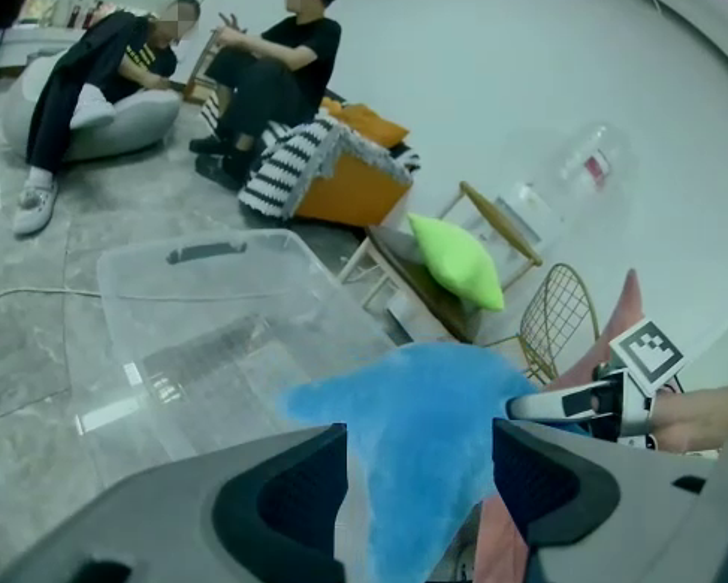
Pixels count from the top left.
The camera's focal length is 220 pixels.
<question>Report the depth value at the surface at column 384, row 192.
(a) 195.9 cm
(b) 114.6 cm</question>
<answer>(b)</answer>
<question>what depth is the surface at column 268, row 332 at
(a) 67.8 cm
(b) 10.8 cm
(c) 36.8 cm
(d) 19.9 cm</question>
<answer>(a)</answer>
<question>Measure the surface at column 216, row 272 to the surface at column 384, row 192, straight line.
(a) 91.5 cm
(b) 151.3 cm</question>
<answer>(a)</answer>
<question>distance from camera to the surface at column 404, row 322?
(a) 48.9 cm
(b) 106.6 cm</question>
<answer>(b)</answer>
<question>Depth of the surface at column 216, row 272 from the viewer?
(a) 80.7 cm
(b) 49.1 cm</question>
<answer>(b)</answer>
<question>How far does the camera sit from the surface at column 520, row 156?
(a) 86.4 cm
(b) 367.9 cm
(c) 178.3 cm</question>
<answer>(a)</answer>
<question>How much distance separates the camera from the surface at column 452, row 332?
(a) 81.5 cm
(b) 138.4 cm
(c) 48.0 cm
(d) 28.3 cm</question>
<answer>(c)</answer>
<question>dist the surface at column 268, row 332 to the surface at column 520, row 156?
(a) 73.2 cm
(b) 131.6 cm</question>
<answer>(b)</answer>
